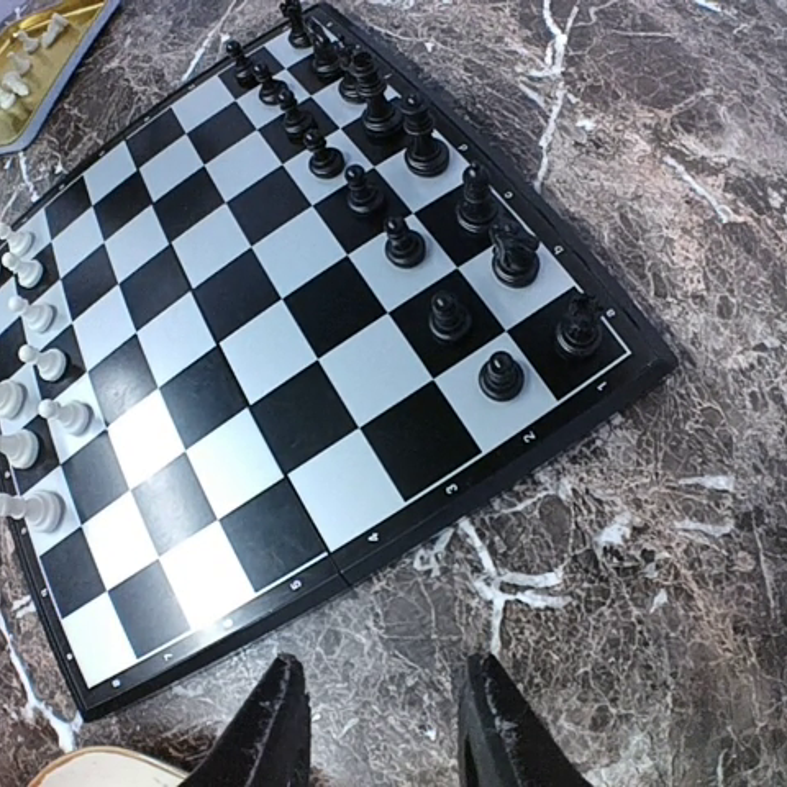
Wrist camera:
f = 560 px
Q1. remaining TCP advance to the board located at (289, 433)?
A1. 11.8 centimetres

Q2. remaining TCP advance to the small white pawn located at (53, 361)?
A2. 15.6 centimetres

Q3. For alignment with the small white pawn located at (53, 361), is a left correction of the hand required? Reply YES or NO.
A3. YES

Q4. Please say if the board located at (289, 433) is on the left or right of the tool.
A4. left

